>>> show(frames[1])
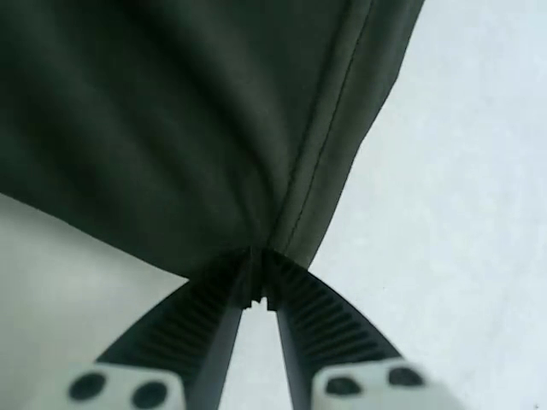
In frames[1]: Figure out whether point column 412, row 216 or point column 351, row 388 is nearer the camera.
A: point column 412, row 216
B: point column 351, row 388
B

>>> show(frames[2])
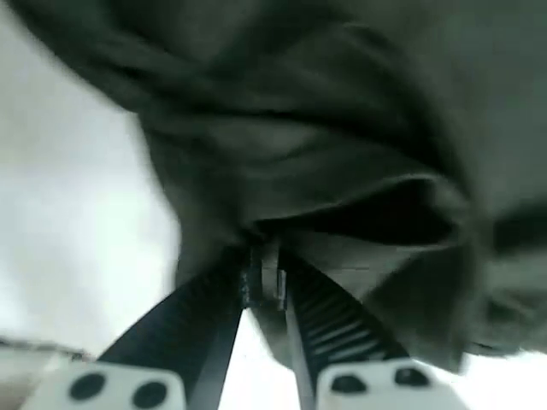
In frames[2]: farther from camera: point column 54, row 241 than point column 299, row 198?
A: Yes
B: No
A

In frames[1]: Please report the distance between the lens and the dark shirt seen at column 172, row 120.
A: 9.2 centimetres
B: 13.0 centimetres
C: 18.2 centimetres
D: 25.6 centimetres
B

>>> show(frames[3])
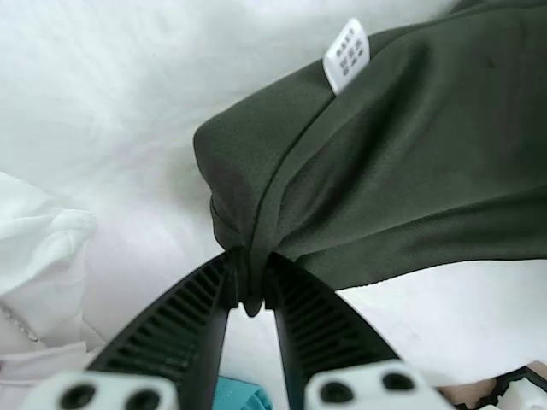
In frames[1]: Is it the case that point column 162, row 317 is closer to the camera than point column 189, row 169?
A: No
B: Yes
B

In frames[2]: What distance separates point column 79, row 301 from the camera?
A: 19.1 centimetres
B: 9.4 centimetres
A

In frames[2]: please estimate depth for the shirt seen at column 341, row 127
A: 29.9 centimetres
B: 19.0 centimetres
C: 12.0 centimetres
C

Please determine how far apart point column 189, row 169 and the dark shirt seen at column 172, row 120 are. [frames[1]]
1.7 centimetres

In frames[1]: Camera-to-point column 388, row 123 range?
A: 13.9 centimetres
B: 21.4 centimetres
A

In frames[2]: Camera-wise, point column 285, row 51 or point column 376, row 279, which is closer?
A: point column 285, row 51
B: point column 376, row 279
A

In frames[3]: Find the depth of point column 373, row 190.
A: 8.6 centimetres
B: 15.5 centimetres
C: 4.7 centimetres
B

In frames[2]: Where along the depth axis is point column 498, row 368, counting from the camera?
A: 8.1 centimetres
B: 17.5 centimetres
B

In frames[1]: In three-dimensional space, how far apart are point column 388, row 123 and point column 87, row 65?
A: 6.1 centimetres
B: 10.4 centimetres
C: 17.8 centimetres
B

